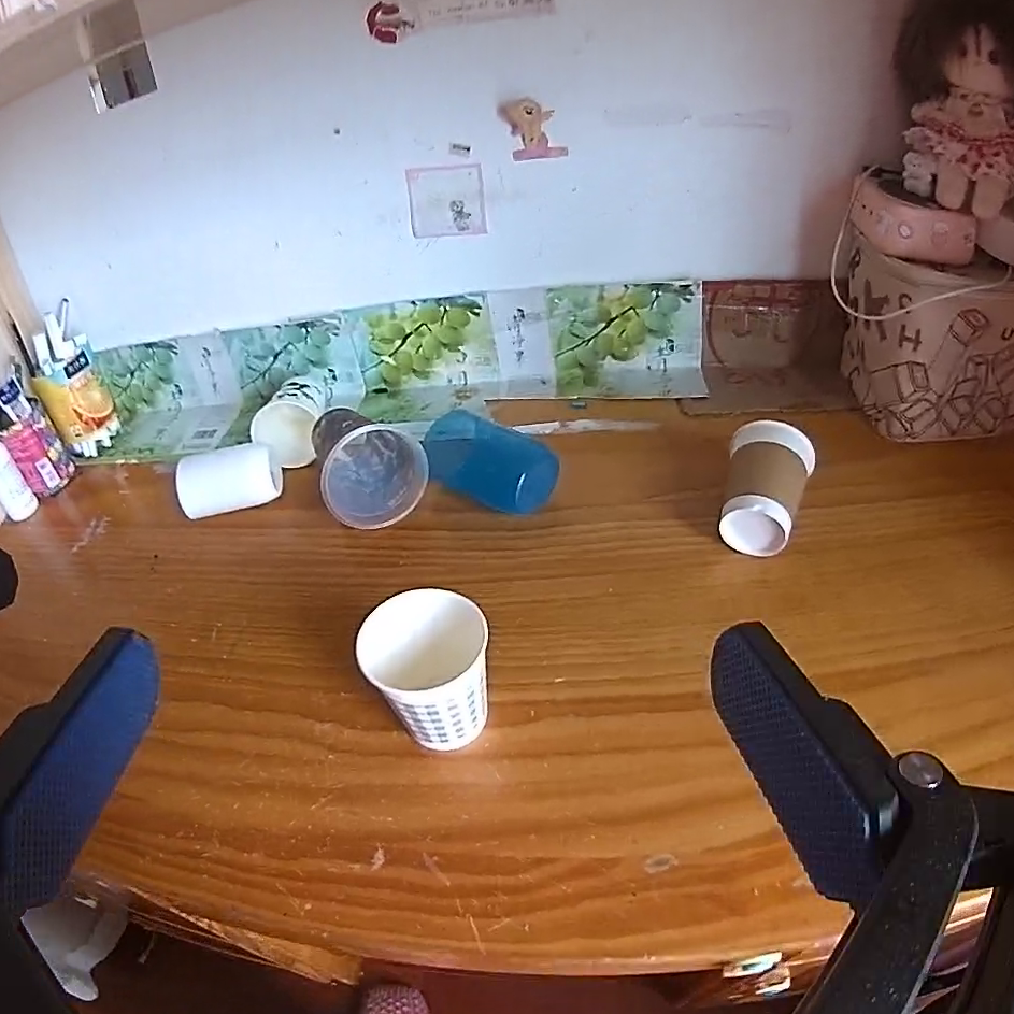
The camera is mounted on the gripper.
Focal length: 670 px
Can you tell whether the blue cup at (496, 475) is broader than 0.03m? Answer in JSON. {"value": true}
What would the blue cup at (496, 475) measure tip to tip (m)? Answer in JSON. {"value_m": 0.118}
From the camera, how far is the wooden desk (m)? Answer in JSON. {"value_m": 0.355}
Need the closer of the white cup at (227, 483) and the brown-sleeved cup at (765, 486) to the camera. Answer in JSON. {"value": "brown-sleeved cup"}
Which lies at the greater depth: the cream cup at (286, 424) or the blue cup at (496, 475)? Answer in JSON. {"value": "cream cup"}
